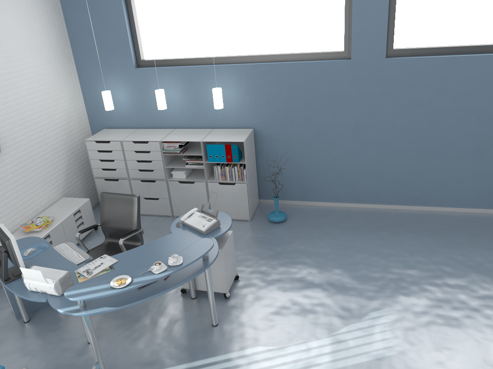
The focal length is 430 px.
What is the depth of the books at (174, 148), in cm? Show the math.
Opposite edges: (162, 149), (186, 146)
True size ≈ 31.7 cm
Size in the image = √((186 - 162)² + (149 - 146)²) = 24 px
Depth = focal length × true size / size in the image = 430 × 31.7 / 24 = 568.0 cm
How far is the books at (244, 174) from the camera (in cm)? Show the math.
Opposite edges: (243, 164), (245, 182)
True size ≈ 23.0 cm
Size in the image = √((245 - 243)² + (182 - 164)²) = 18 px
Depth = focal length × true size / size in the image = 430 × 23.0 / 18 = 549.4 cm
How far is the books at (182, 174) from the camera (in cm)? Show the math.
Opposite edges: (171, 172), (191, 171)
True size ≈ 28.4 cm
Size in the image = √((191 - 171)² + (172 - 171)²) = 20 px
Depth = focal length × true size / size in the image = 430 × 28.4 / 20 = 610.6 cm
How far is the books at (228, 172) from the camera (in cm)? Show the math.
Opposite edges: (228, 164), (229, 180)
True size ≈ 22.2 cm
Size in the image = √((229 - 228)² + (180 - 164)²) = 16 px
Depth = focal length × true size / size in the image = 430 × 22.2 / 16 = 596.6 cm
